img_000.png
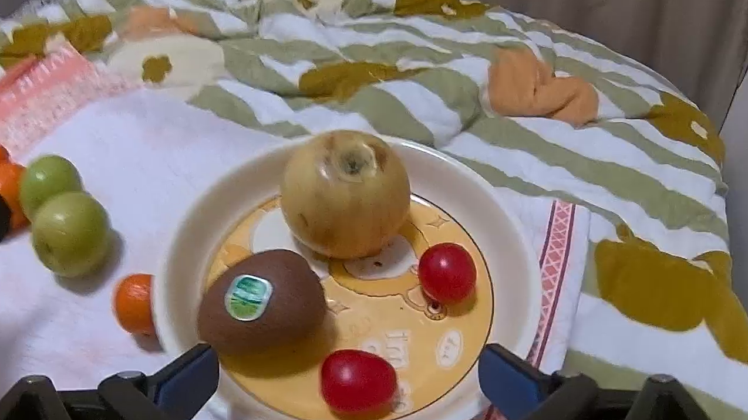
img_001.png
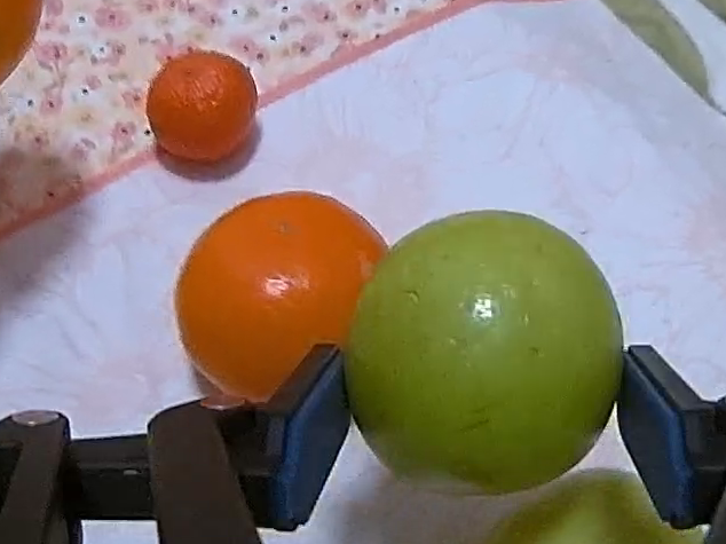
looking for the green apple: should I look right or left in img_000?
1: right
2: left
2: left
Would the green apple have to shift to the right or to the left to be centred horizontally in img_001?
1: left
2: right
1: left
